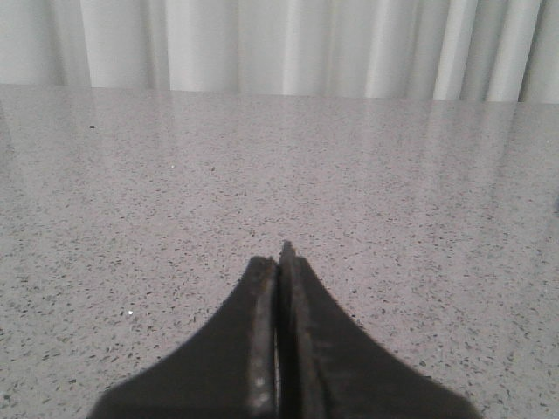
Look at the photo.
**Question:** Pick the nearer of the surface at (x=458, y=255) and the surface at (x=348, y=81).
**Answer:** the surface at (x=458, y=255)

**Question:** Need depth of the surface at (x=383, y=375) from the camera. I need it in mm. A rough figure will do.
**Answer:** 66 mm

**Question:** whether the surface at (x=261, y=273) is farther from the viewer than the surface at (x=427, y=243)
Answer yes or no.
**Answer:** no

**Question:** I want to know how far the surface at (x=175, y=298) is from the camera. I need it in mm. A rough figure will do.
**Answer:** 230 mm

**Question:** What distance separates the surface at (x=232, y=153) from the camera (mm)? A rough figure will do.
**Answer:** 437 mm

**Question:** Give me the direct distance from the surface at (x=175, y=298) to the surface at (x=458, y=255). I need it in mm. A rough figure will do.
**Answer:** 177 mm

**Question:** Kindly provide the distance between the surface at (x=261, y=273) and the surface at (x=232, y=153). I need it in mm. A rough figure will do.
**Answer:** 338 mm

